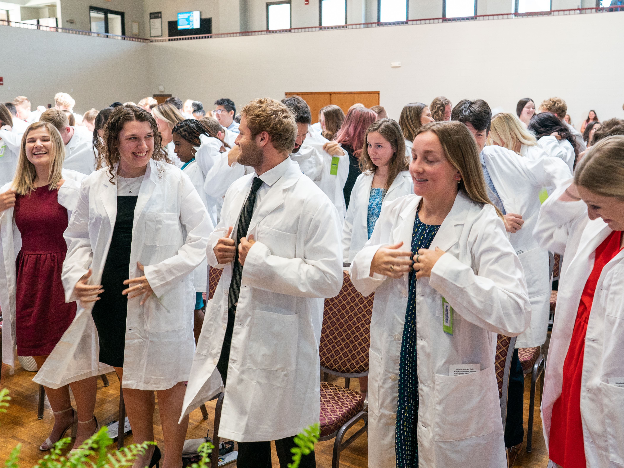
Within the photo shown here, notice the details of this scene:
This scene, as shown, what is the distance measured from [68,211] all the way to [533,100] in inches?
410

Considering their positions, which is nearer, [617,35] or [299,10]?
[617,35]

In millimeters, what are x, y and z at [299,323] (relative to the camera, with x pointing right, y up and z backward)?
(-48, -335, -2022)

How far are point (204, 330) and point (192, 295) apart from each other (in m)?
0.49

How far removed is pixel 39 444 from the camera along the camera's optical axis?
2.94 m

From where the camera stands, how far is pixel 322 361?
2.58 meters

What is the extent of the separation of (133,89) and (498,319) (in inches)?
633

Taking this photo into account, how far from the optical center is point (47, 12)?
15.8m

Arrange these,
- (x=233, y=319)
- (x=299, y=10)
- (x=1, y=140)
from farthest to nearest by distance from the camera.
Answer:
(x=299, y=10) > (x=1, y=140) > (x=233, y=319)

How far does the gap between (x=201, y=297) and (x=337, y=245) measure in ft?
5.59

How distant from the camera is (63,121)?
420 cm

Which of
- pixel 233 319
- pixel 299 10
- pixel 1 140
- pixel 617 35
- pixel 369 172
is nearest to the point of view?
pixel 233 319

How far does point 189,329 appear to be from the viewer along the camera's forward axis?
8.18ft

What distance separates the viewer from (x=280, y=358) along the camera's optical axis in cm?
195

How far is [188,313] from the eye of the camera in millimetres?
2490

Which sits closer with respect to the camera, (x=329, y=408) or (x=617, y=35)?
(x=329, y=408)

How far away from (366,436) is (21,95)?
13.5 meters

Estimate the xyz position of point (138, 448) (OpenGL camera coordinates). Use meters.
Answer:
(-0.29, -0.36, -0.91)

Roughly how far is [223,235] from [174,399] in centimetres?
91

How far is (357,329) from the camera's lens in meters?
2.49

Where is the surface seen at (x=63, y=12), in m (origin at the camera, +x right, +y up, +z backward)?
(-7.03, 6.26, -15.31)

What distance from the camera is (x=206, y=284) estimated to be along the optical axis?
2930 millimetres
